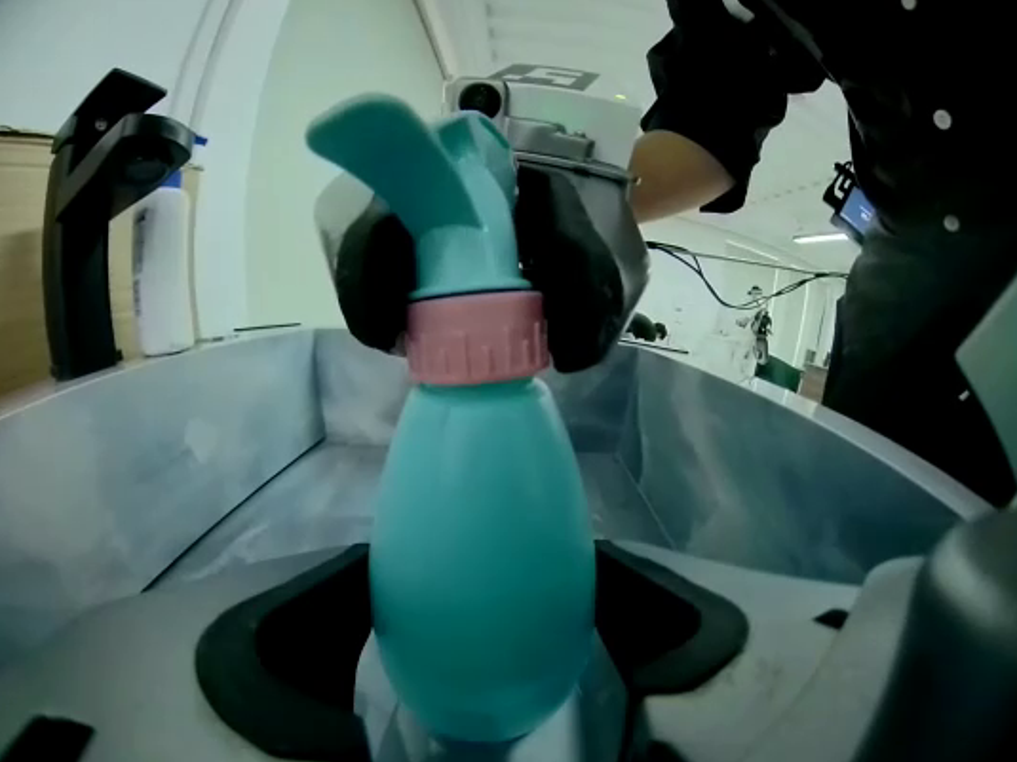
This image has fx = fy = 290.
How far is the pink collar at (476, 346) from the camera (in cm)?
5.7
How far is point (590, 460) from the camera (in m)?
0.292
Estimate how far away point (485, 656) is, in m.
0.057
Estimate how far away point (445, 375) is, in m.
0.058
